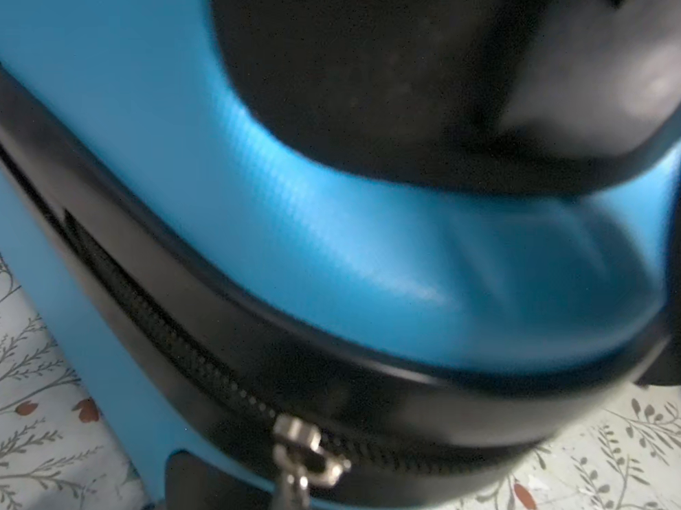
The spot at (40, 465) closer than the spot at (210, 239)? No
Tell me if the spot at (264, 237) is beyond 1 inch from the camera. Yes
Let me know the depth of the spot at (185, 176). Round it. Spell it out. Three inches
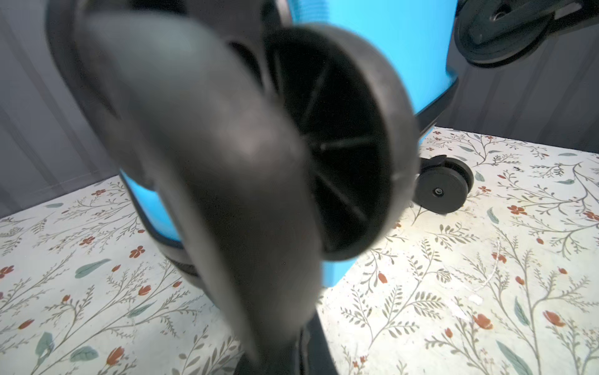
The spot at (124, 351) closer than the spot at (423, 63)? No
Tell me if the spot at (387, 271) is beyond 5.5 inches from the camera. Yes
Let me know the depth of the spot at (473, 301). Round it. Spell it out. Seven inches
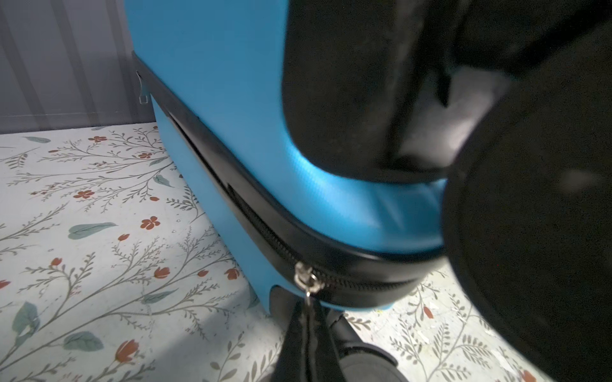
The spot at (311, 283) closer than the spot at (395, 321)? Yes
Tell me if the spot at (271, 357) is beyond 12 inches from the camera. No
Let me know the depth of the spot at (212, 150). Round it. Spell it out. Five inches
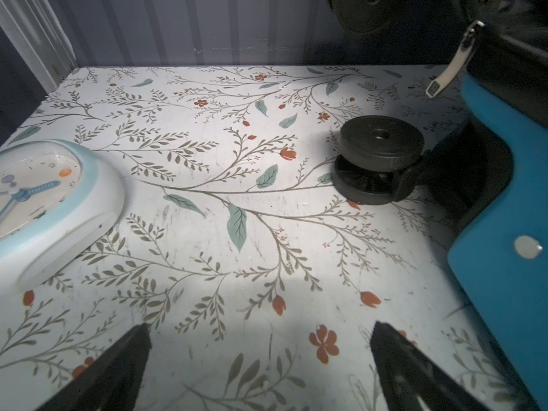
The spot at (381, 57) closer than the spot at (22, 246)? No
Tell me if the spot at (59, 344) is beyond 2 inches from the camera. Yes
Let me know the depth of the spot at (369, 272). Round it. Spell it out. Six inches
